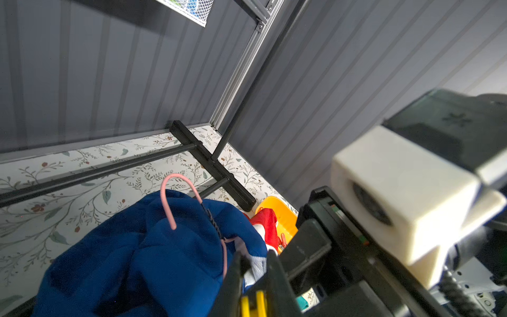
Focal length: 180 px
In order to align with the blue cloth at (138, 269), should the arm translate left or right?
Left, I think.

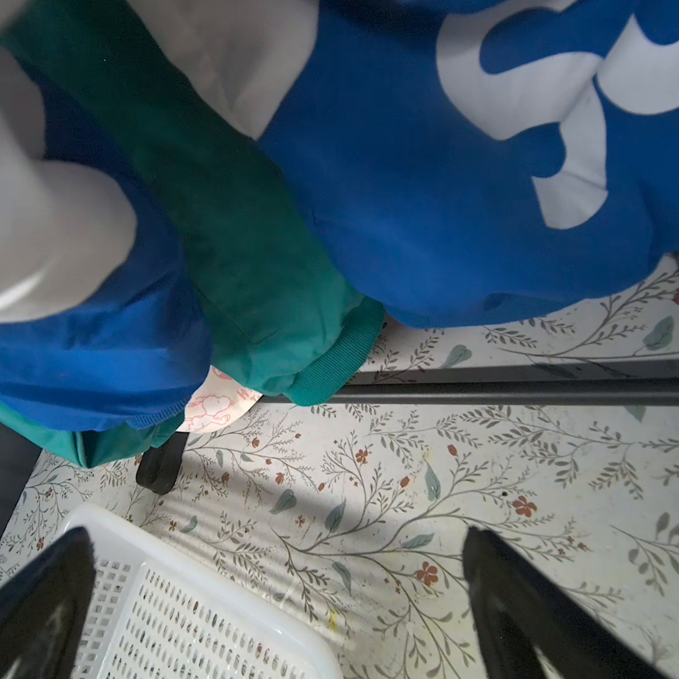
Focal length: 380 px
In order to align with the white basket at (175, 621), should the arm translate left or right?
Left, I think.

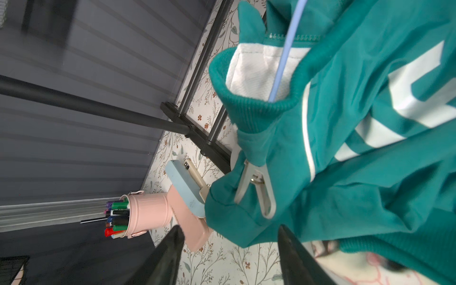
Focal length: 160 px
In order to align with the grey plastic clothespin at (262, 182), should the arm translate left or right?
Right, I think.

